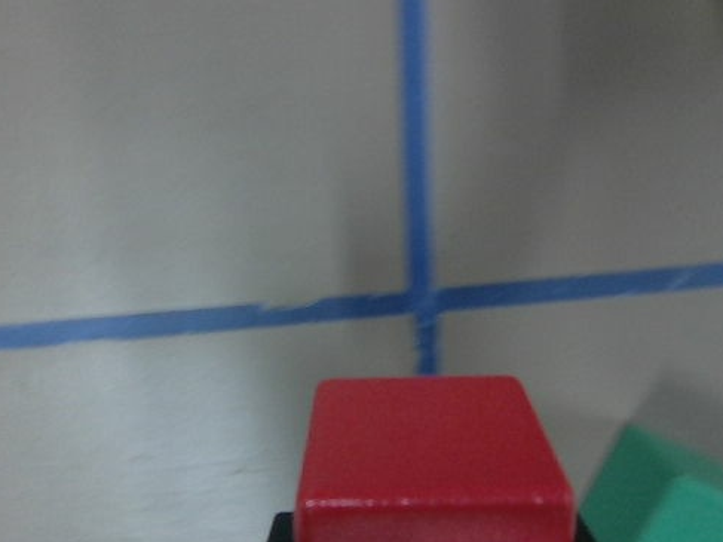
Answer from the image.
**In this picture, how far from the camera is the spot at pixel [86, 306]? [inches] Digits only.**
10.5

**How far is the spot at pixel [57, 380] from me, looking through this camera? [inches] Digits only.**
10.7

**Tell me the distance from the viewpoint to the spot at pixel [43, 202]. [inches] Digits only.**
10.2

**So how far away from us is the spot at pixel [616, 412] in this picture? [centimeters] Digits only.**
28.3

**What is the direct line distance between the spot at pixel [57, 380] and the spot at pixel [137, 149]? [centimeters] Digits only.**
9.7

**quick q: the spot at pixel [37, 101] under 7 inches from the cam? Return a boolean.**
false

